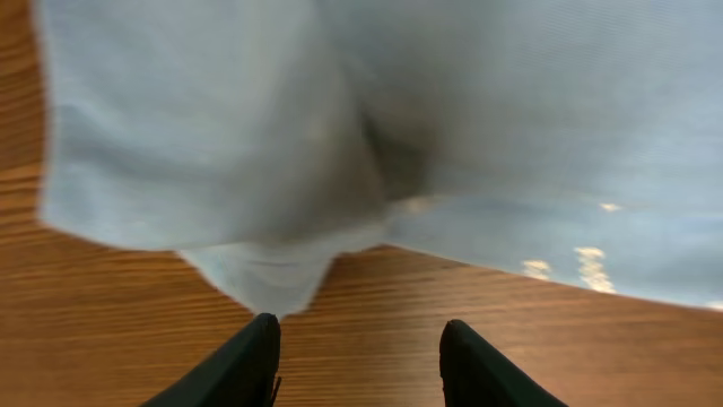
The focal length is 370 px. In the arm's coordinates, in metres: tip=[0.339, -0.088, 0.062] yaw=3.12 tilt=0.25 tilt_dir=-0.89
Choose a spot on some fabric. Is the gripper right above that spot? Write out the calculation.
Fabric: pixel (488, 133)
Going straight down, the gripper lands at: (386, 240)
Error right in the image ≈ 0.039 m
Error up in the image ≈ 0.047 m
Image right, in the arm's axes = (cos(yaw), sin(yaw)) = (cos(3.12), sin(3.12)) = (-1.000, 0.022)
Image up, in the arm's axes = (-sin(yaw), cos(yaw)) = (-0.022, -1.000)
Move = error right × image right + error up × image up = 0.039 × (-1.000, 0.022) + 0.047 × (-0.022, -1.000) = (-0.040, -0.046) m
New position = tip + move = (0.339, -0.088) + (-0.040, -0.046) = (0.299, -0.134) m
Distance to move = √((-0.040)² + (-0.046)²) = 0.061 m
Lined up (within 0.02 m)? 0.061 ≥ 0.02, so no
